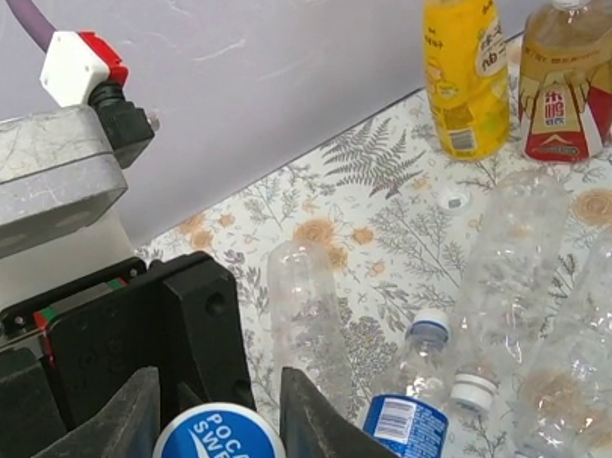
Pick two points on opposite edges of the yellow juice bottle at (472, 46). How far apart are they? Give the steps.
Physical size ≈ 7.1 cm
Endpoints: (424, 50), (503, 44)
Size in pixels = sqrt((503 - 424)^2 + (50 - 44)^2) = 79 px
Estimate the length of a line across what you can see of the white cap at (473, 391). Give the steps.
Physical size ≈ 3.0 cm
Endpoints: (454, 384), (493, 399)
Size in pixels = sqrt((493 - 454)^2 + (399 - 384)^2) = 42 px
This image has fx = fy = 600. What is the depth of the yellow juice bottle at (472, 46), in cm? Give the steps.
Distance from the camera = focal length * physical size / size in pixels = 600 * 7.1 / 79 = 53.9 cm
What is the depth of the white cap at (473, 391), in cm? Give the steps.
Distance from the camera = focal length * physical size / size in pixels = 600 * 3.0 / 42 = 42.9 cm
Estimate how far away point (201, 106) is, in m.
0.681
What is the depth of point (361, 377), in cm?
53.5
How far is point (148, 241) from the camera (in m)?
0.816
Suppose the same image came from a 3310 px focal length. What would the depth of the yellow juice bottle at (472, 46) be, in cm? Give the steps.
Distance from the camera = focal length * physical size / size in pixels = 3310 * 7.1 / 79 = 297.5 cm
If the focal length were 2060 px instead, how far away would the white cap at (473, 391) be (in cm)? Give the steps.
Distance from the camera = focal length * physical size / size in pixels = 2060 * 3.0 / 42 = 147.1 cm
